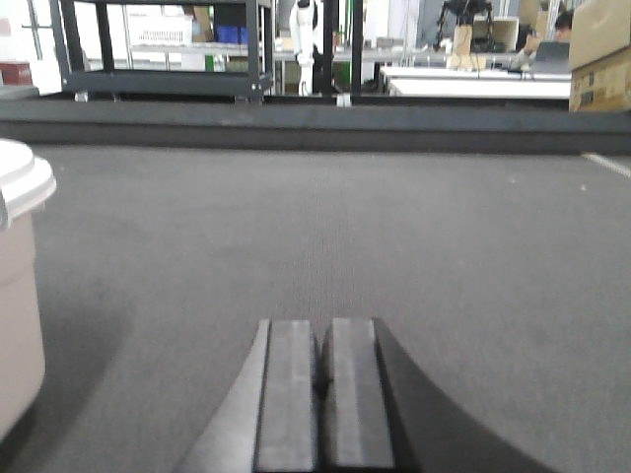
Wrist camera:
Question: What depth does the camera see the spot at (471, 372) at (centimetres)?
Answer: About 33 cm.

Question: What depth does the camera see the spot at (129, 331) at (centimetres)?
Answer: About 38 cm.

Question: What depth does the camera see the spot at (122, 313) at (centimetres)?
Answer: About 40 cm.

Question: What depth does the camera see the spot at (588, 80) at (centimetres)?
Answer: About 117 cm.

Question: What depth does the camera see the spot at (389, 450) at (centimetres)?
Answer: About 8 cm.

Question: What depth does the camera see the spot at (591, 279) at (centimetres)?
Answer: About 46 cm.

